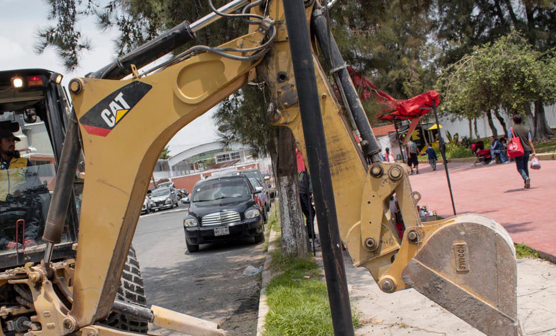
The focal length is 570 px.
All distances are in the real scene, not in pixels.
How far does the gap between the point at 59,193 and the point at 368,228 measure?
93.6 inches

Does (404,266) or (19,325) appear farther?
(19,325)

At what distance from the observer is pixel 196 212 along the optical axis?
14058 millimetres

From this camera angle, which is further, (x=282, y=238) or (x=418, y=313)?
(x=282, y=238)

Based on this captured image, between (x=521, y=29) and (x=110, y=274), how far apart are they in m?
31.2

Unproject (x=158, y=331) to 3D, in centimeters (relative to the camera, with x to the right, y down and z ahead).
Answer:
(-148, 203, 685)

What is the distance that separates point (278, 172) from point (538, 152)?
706 inches

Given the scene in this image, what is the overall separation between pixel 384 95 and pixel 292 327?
295 cm

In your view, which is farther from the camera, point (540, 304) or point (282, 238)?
point (282, 238)

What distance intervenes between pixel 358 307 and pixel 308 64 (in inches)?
171

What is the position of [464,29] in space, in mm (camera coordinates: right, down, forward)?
(10337, -7689, 33805)

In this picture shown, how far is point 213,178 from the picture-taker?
16132 millimetres

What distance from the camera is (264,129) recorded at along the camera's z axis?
404 inches

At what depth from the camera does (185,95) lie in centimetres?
403

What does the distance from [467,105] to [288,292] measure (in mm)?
21725

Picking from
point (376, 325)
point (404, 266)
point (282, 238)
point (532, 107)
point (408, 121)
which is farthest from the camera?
point (532, 107)

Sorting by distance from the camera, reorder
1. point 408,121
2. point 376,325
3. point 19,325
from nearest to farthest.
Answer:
point 19,325 < point 376,325 < point 408,121

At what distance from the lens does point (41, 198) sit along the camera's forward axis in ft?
18.5

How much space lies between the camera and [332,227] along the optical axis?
3005mm

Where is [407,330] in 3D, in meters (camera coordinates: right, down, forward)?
(1.24, 1.58, 5.56)

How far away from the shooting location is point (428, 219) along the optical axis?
11.9 metres

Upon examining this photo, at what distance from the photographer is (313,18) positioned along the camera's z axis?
13.3 ft

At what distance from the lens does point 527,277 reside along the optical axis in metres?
6.60
